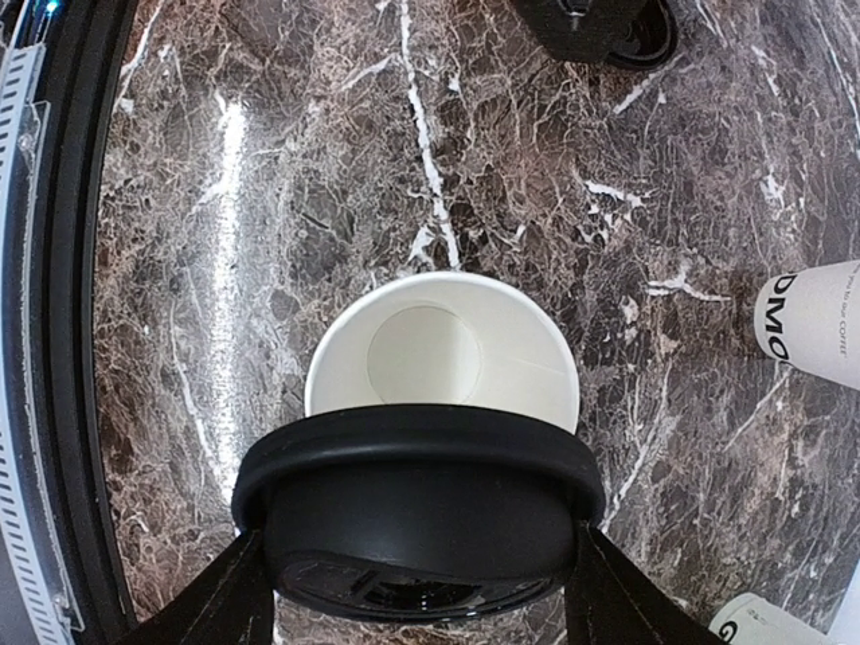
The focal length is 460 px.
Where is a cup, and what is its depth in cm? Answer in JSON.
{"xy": [410, 341], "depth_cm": 23.3}
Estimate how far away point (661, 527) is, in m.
0.268
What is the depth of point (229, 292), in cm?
24.3
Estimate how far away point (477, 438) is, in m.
0.073
